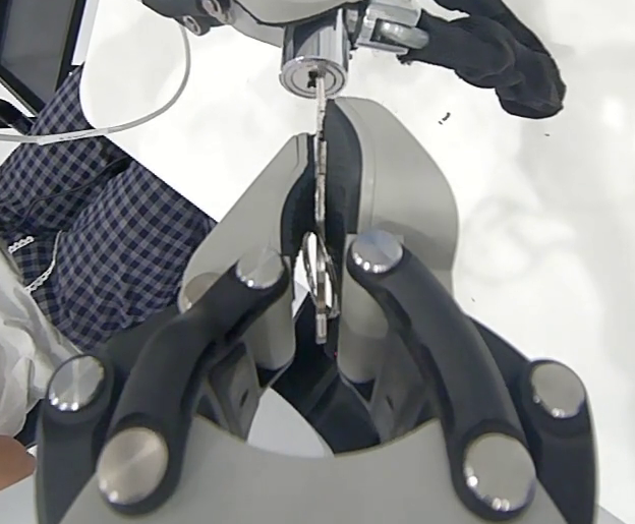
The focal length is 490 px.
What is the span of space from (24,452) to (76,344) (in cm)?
18.7

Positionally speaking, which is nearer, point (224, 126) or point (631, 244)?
point (631, 244)

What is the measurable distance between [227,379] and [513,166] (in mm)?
341

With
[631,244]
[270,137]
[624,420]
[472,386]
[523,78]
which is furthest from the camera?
[270,137]

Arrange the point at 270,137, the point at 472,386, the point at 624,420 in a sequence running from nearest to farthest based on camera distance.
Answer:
the point at 472,386
the point at 624,420
the point at 270,137

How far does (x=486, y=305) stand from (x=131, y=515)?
1.247ft

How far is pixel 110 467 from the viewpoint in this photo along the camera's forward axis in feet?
0.22

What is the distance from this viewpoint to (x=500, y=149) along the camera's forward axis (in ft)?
1.21

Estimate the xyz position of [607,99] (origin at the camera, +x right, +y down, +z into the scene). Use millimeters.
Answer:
(205, -111, 318)

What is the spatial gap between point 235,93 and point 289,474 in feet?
1.56

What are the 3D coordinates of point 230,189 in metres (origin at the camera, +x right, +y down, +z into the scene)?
(-0.097, -0.077, 0.529)

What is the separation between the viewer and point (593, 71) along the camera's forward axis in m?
0.32

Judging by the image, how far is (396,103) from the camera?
1.316 feet

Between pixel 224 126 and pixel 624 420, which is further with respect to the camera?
pixel 224 126

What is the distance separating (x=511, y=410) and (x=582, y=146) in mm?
329

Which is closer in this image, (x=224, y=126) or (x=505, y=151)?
(x=505, y=151)

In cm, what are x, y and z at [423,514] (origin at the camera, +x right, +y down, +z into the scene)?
(1.3, 3.0, 6.7)

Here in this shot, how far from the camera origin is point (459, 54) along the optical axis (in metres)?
0.14

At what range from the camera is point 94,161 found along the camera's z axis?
2.552ft

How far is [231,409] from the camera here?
3.44 inches

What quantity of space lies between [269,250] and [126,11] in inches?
23.51

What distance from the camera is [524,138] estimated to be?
0.36 meters

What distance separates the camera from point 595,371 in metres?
0.38
